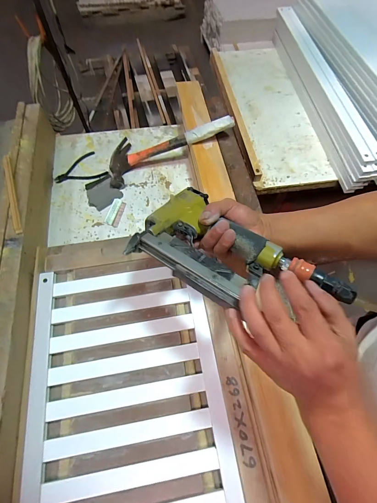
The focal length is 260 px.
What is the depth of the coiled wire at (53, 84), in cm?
85.1
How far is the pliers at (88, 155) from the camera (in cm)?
62.5
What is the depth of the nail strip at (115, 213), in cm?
57.3
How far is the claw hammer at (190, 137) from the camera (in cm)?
59.6
